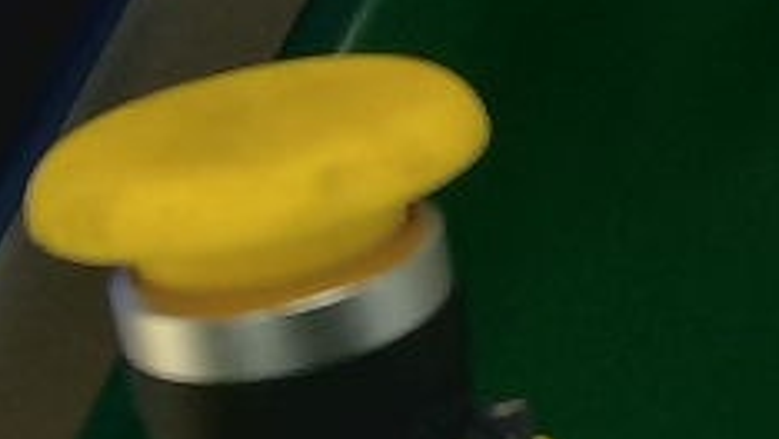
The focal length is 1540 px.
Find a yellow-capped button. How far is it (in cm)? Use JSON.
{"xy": [251, 181], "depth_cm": 13.4}
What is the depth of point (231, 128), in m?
0.145
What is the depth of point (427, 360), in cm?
13.8
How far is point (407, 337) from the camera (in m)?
0.136
